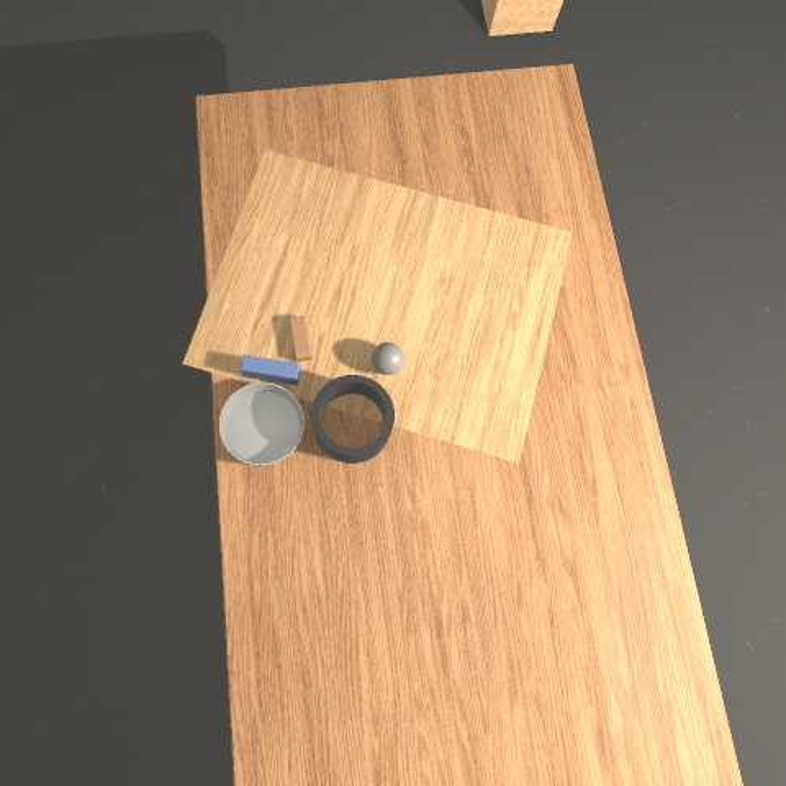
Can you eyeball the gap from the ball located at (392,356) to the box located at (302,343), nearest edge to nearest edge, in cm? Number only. 7
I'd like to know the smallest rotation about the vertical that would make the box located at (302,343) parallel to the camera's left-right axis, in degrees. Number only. 79
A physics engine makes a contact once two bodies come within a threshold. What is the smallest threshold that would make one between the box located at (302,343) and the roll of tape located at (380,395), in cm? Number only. 5
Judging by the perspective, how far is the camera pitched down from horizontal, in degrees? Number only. 73
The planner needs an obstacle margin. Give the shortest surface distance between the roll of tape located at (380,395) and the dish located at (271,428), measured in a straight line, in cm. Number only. 1
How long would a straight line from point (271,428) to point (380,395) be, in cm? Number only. 14
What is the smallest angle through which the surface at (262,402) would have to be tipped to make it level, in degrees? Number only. 1
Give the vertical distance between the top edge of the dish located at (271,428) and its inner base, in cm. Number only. 2
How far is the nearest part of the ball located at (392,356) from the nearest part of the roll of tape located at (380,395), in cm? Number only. 2
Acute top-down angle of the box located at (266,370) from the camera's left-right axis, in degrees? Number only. 8
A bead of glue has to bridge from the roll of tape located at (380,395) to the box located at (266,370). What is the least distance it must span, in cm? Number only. 3
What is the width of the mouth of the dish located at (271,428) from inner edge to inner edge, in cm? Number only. 10
